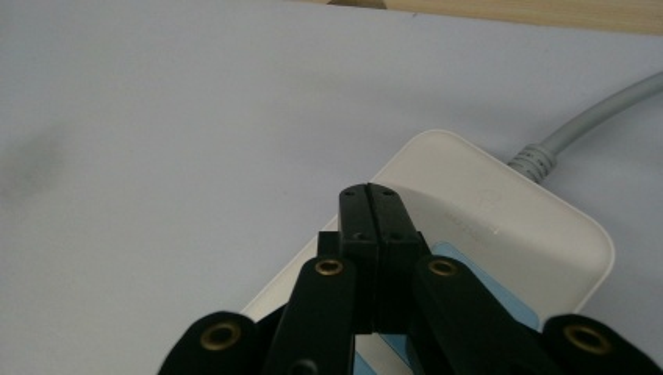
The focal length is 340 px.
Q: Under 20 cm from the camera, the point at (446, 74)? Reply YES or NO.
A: YES
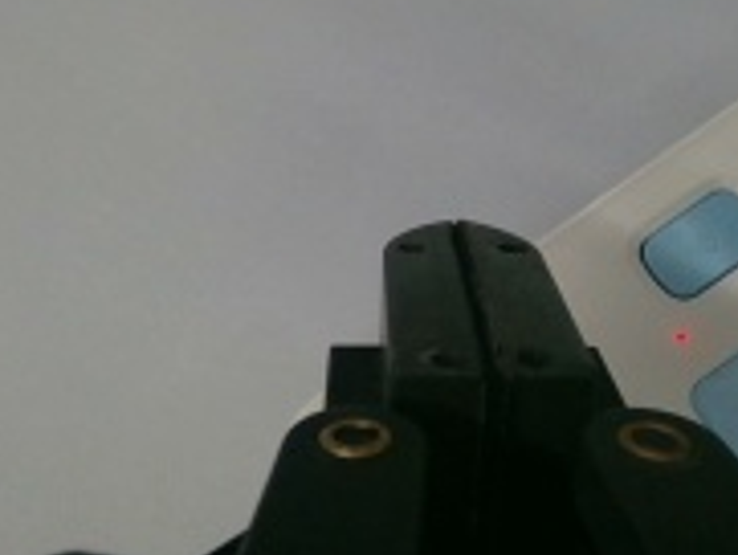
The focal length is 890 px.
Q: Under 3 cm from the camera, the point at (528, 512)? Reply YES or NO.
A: NO
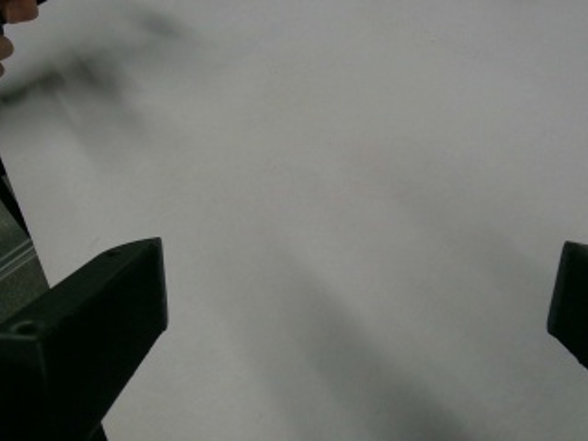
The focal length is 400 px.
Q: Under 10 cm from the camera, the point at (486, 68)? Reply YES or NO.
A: NO
